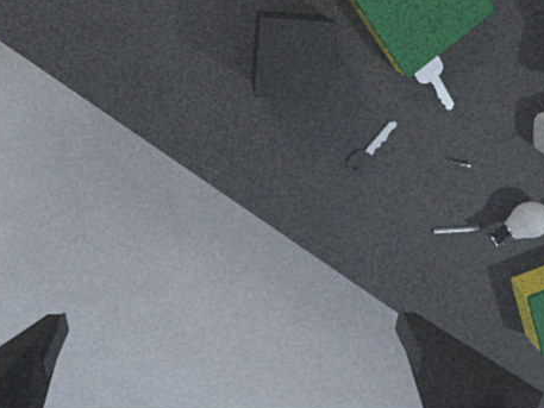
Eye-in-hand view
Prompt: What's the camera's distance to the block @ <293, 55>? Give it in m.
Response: 0.328 m, roughly.

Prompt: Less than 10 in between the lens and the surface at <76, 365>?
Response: No

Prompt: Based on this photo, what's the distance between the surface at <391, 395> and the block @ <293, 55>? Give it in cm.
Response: Close to 87.5 cm.

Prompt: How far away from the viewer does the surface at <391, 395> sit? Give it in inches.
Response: Approximately 39.2 in.

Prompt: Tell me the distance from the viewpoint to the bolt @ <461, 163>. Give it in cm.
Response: 43.1 cm, roughly.

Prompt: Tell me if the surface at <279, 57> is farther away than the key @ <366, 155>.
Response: No

